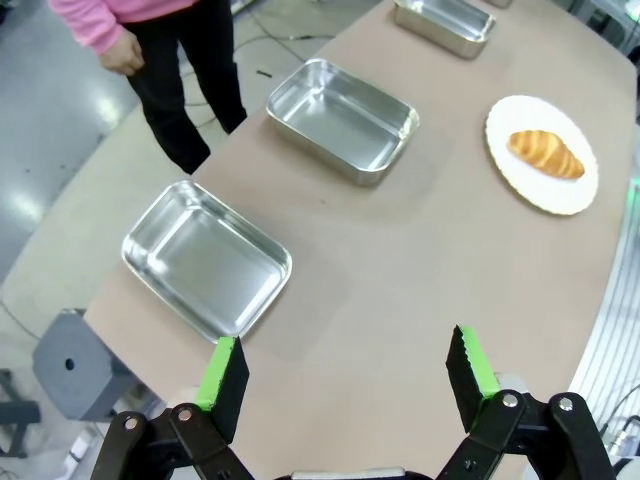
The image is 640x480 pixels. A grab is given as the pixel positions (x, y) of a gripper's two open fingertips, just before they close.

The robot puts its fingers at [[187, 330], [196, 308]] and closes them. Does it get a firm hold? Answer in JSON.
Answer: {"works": true}

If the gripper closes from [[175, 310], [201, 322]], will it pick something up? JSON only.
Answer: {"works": false, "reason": "too_narrow"}

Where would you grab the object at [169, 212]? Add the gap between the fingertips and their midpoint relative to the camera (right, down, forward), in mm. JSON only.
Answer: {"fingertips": [[154, 308], [170, 277]], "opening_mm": 42, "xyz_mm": [-187, 56, 400]}

